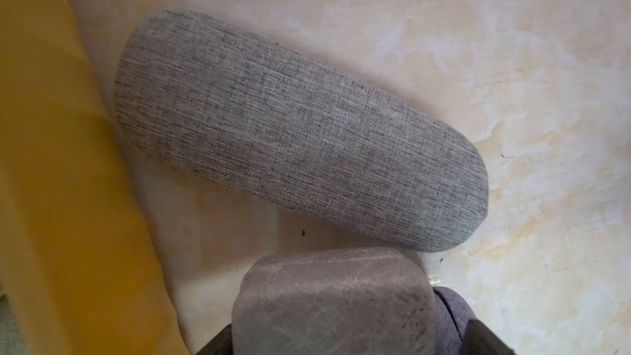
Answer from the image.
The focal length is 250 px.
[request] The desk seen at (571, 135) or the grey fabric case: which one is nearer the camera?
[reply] the grey fabric case
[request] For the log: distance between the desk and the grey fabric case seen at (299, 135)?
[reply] roughly 0.163m
